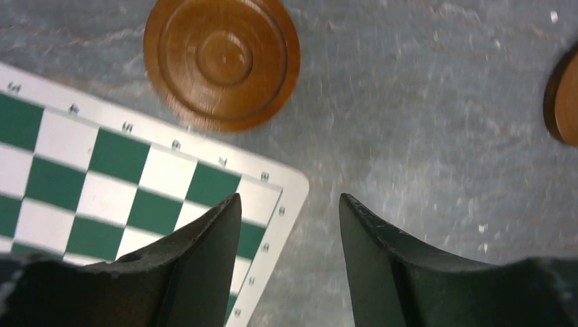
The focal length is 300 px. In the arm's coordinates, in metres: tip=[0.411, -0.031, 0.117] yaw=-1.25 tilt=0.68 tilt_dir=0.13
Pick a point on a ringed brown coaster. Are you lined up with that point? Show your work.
Ringed brown coaster: pixel (223, 54)
Where the gripper would land if it went straight down: (272, 161)
Error right in the image ≈ -0.035 m
Error up in the image ≈ 0.082 m
Image right, in the arm's axes = (cos(yaw), sin(yaw)) = (cos(-1.25), sin(-1.25)) = (0.315, -0.949)
Image up, in the arm's axes = (-sin(yaw), cos(yaw)) = (0.949, 0.315)
Move = error right × image right + error up × image up = -0.035 × (0.315, -0.949) + 0.082 × (0.949, 0.315) = (0.067, 0.059) m
Target = tip + move = (0.411, -0.031) + (0.067, 0.059) = (0.478, 0.028) m
Length of the move = √(0.067² + 0.059²) = 0.089 m
Lined up (within 0.02 m)? 0.089 ≥ 0.02, so no
